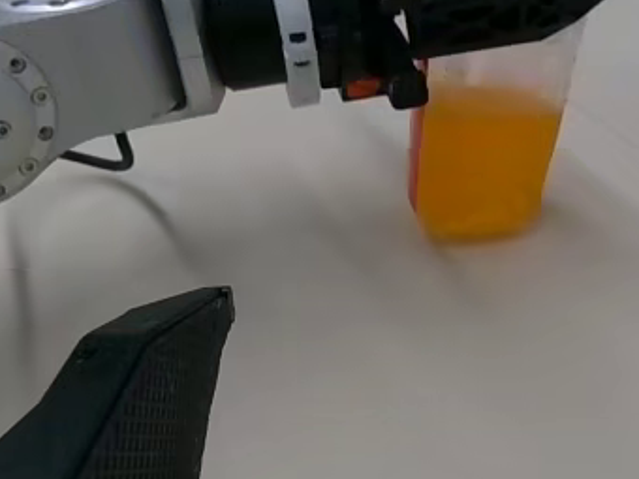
Quick one: point (504,280) or point (405,62), which is farther out from the camera? Answer: Point (504,280) lies farther out.
Point (566,297) — depth? (Unit: inches) Answer: I'd estimate 11.4 inches.
Which has the larger depth value, point (423,126) or point (536,23)? Answer: Farther: point (423,126)
Point (222,307) and point (299,91): which is further from the camera? Answer: Point (299,91) is the farther one.
